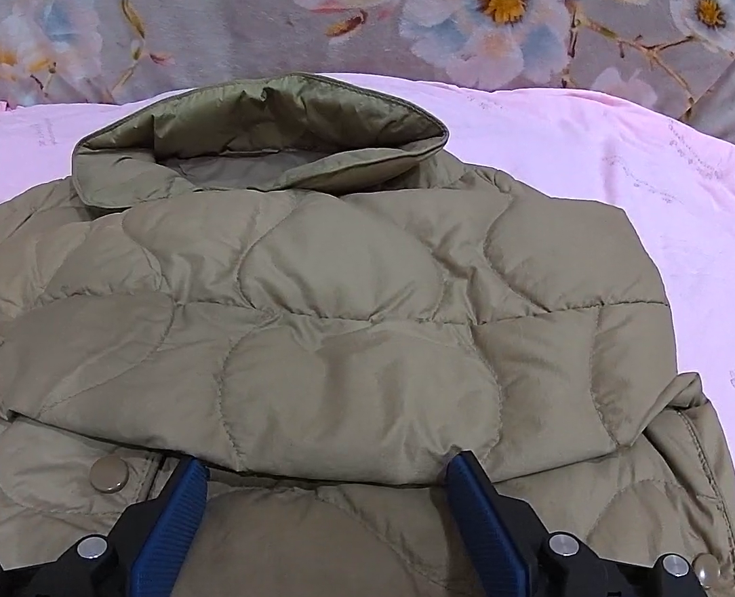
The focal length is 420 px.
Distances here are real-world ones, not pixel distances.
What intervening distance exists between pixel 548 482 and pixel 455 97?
446 millimetres

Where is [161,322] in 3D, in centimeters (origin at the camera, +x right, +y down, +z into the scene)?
(-7.8, 0.8, 14.6)

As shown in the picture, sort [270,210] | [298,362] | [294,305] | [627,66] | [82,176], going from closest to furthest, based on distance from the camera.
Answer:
[298,362] < [294,305] < [270,210] < [82,176] < [627,66]

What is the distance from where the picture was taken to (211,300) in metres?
0.159

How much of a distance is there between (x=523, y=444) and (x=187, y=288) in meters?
0.138

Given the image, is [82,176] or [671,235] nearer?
[82,176]

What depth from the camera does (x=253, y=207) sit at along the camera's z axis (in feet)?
0.637

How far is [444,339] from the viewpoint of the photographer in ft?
0.461

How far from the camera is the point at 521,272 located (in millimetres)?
171

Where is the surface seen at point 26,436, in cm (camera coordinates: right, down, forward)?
(-11.6, 4.3, 10.2)

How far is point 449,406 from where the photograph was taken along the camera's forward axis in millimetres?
117

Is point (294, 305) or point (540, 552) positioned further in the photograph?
point (294, 305)

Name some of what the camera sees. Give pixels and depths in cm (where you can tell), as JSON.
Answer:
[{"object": "olive quilted jacket", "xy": [327, 335], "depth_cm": 14.1}, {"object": "pink sheet", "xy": [733, 281]}]

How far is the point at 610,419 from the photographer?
0.118 metres

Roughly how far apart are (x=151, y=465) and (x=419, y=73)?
55.0 cm

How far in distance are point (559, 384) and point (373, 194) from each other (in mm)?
135

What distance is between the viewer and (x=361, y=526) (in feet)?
0.320

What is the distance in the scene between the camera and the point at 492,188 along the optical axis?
25.2 cm
